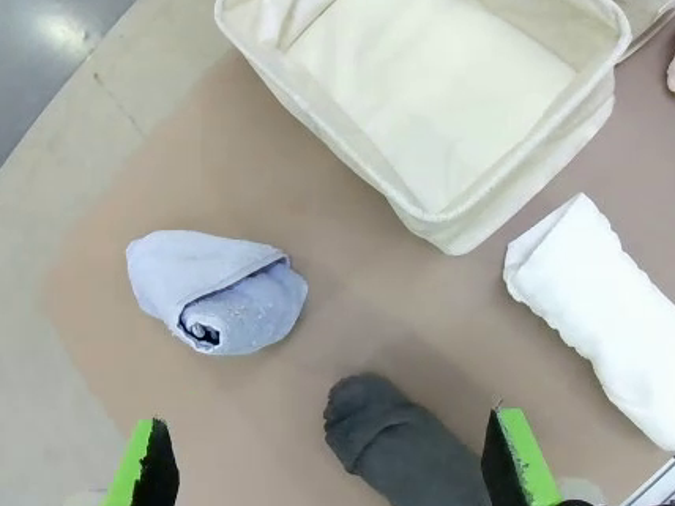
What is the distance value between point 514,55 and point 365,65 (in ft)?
0.464

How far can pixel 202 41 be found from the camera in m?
1.595

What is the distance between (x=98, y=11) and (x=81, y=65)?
210mm

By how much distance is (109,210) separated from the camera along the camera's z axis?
1.967 ft

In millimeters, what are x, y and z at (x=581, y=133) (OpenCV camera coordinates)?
(214, -106, 464)

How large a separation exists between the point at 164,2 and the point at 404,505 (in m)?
1.688

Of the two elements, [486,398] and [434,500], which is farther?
[486,398]

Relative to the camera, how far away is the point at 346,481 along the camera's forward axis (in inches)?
19.91

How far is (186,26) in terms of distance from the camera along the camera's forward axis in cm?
161.6

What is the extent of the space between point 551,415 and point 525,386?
35 mm

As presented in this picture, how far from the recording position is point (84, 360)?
23.34 inches

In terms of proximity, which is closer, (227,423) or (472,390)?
(472,390)

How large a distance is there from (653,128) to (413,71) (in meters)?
0.229

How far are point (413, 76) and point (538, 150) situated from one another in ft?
0.493

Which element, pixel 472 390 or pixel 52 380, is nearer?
pixel 472 390

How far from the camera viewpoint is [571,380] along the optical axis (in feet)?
1.512

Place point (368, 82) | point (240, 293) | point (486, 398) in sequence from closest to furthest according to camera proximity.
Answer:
1. point (240, 293)
2. point (486, 398)
3. point (368, 82)

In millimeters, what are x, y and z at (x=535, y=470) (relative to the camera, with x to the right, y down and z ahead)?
(42, 45, 109)

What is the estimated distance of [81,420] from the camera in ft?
5.280

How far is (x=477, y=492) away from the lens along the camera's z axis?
1.412 feet

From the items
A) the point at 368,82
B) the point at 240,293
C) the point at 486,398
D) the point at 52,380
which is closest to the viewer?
the point at 240,293

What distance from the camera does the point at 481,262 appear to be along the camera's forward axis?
1.608ft

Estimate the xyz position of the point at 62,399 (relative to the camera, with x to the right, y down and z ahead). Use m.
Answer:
(-0.874, 0.463, 1.635)
